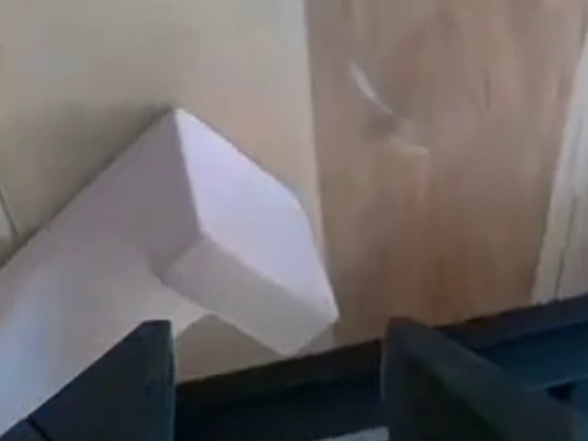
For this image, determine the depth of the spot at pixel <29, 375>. 12.6 cm
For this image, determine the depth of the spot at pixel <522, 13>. 12.7 cm
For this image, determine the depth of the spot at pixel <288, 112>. 12.9 cm
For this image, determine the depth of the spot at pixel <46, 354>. 12.6 cm
